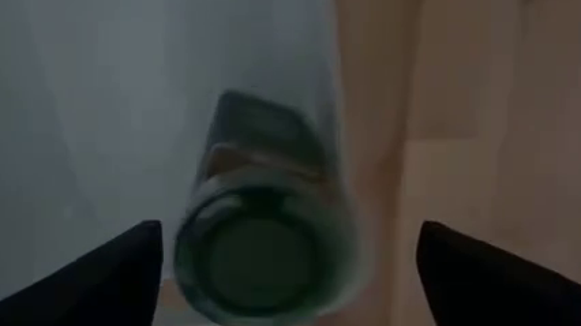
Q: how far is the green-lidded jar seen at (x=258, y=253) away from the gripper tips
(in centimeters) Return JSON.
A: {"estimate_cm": 1}
